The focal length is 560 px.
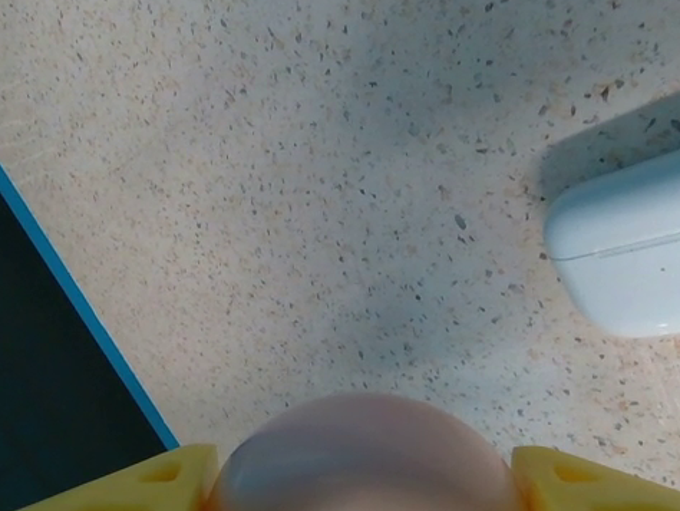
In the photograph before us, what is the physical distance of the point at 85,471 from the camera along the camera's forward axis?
52.2 cm

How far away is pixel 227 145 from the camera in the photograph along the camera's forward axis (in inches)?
9.99

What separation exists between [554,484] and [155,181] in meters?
0.280

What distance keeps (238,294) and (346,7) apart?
172mm

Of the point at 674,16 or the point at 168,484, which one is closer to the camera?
the point at 168,484

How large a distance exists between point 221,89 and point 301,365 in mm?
143

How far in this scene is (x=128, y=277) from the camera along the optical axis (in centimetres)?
40.1

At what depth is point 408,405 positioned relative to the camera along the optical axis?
0.082 meters

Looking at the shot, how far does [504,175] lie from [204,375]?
28.6 cm

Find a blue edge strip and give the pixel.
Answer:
(45, 244)

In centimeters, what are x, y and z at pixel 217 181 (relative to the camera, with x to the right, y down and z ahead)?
(-5.8, -3.5, 27.2)

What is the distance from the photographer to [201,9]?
225mm

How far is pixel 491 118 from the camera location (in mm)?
163

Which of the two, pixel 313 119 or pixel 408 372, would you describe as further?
pixel 408 372

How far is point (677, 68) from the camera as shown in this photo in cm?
12.6

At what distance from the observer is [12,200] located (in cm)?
52.8

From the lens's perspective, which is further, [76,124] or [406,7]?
[76,124]

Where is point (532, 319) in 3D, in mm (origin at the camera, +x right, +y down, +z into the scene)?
(64, 21, 184)
